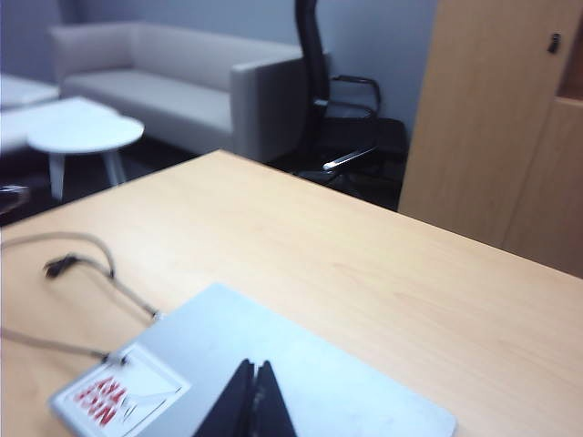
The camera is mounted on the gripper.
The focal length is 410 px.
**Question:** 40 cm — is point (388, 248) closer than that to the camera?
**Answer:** Nope

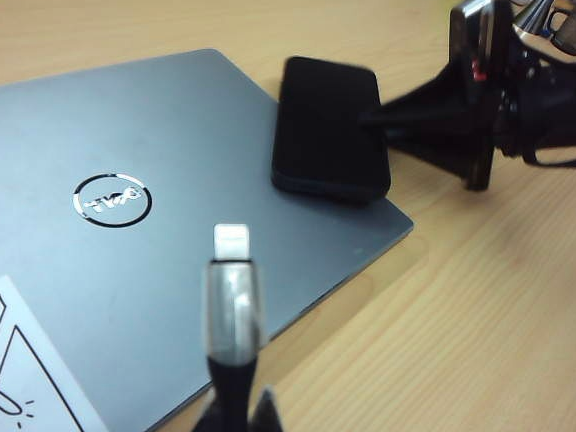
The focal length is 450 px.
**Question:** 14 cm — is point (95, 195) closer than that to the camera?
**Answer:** Nope

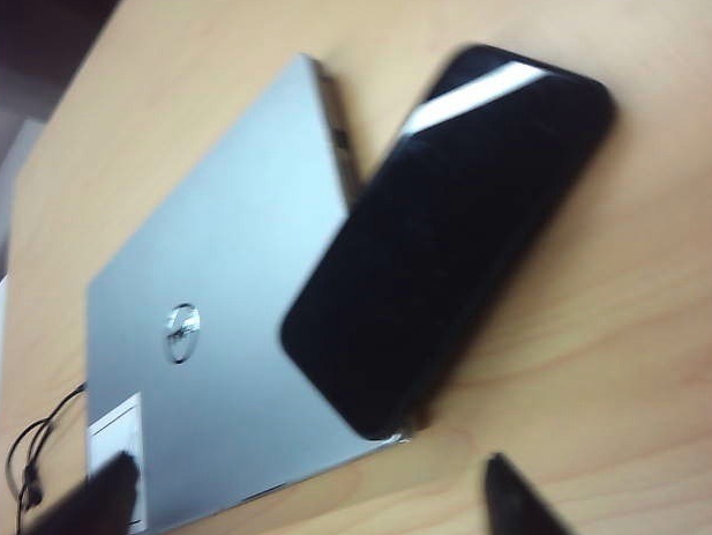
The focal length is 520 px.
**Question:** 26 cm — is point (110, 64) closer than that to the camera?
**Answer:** Nope

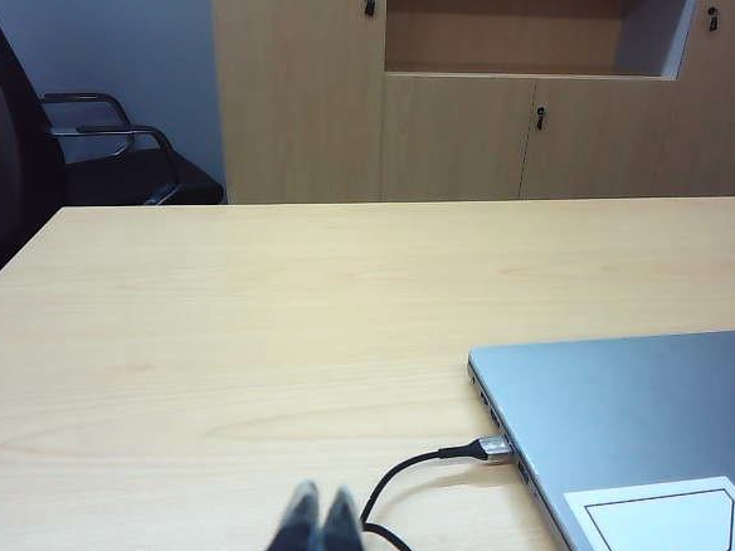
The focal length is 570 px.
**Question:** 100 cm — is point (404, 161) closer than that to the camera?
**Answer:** Nope

